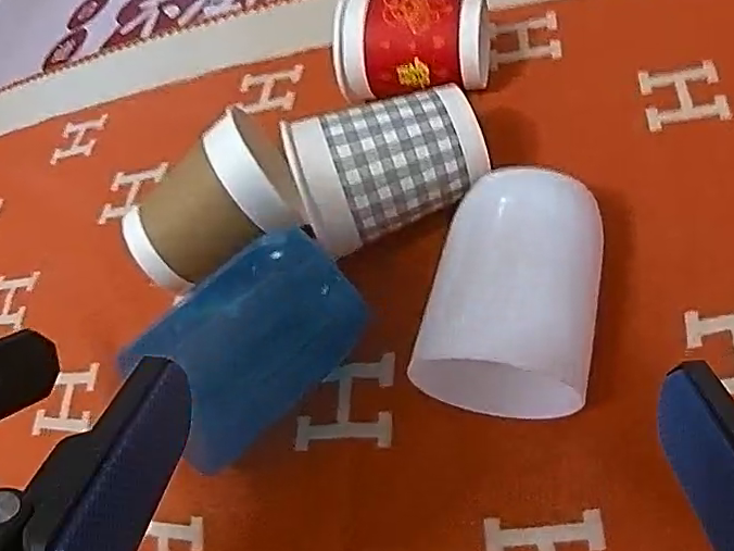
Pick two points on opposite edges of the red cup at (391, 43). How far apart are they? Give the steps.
Physical span ~ 8.7 cm
Edge pixels: (333, 43), (490, 43)
Span in the image = 490 - 333 = 157 px
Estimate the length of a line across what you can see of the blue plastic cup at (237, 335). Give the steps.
Physical span ~ 6.8 cm
Edge pixels: (195, 287), (297, 403)
Span in the image = sqrt((297 - 195)**2 + (403 - 287)**2) = 154 px
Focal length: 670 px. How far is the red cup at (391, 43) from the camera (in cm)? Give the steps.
Distance from the camera = focal length * physical span / span in the image = 670 * 8.7 / 157 = 37.1 cm
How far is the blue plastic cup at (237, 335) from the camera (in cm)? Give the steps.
Distance from the camera = focal length * physical span / span in the image = 670 * 6.8 / 154 = 29.6 cm
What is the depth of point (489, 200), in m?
0.276
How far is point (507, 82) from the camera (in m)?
0.392
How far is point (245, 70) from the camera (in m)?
0.477
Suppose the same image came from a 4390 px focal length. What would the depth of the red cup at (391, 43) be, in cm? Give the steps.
Distance from the camera = focal length * physical span / span in the image = 4390 * 8.7 / 157 = 243.3 cm
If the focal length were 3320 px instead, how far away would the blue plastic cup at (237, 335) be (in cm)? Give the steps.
Distance from the camera = focal length * physical span / span in the image = 3320 * 6.8 / 154 = 146.6 cm
